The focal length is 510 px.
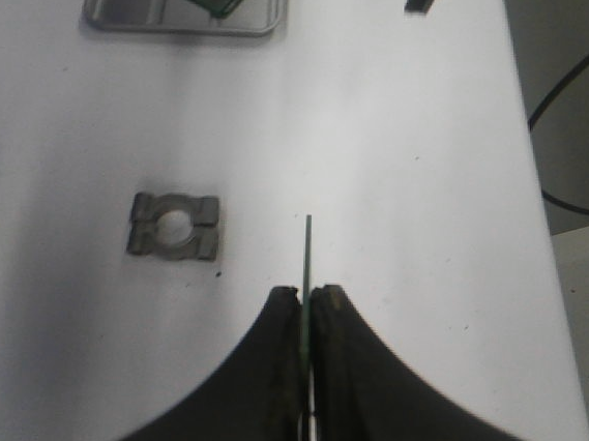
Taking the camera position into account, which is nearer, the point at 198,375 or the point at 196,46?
the point at 198,375

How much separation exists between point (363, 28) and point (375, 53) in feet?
0.082

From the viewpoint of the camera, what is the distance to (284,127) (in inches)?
13.93

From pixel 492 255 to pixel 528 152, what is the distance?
0.274 ft

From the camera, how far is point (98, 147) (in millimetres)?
344

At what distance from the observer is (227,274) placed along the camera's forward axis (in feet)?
1.027

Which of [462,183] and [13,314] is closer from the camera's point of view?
[13,314]

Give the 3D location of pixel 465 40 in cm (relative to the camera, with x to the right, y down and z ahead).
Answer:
(13.1, -13.8, 38.6)

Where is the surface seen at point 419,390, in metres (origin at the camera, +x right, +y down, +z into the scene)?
(0.019, 0.025, 0.076)

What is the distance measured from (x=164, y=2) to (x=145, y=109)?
3.76 inches

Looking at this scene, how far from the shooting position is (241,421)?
0.215 feet

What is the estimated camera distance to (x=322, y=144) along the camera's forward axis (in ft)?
1.147

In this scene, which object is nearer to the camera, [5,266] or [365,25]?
[5,266]

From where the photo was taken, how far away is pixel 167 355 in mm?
295

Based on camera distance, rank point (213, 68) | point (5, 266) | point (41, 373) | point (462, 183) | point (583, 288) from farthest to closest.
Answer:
point (583, 288), point (213, 68), point (462, 183), point (5, 266), point (41, 373)

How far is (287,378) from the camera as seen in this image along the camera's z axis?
0.282 ft

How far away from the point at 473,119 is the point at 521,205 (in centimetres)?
7.0

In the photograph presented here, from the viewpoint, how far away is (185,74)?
14.52 inches

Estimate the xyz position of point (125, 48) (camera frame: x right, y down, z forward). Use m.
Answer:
(-0.124, -0.127, 0.375)

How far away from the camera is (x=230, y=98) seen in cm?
36.2

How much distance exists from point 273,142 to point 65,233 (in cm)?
14.5

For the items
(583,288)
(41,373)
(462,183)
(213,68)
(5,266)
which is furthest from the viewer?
(583,288)

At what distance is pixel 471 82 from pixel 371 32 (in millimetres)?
85
